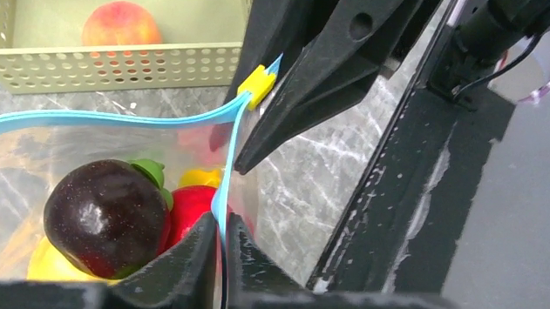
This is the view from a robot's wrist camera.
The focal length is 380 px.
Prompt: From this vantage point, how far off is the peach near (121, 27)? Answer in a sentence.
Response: The peach near (121, 27) has a depth from the camera of 36.2 centimetres.

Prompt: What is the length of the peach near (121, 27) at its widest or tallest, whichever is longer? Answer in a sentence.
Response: The real-world length of the peach near (121, 27) comes to approximately 6.9 centimetres.

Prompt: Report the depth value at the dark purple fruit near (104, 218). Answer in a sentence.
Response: In camera coordinates, the dark purple fruit near (104, 218) has a depth of 17.8 centimetres.

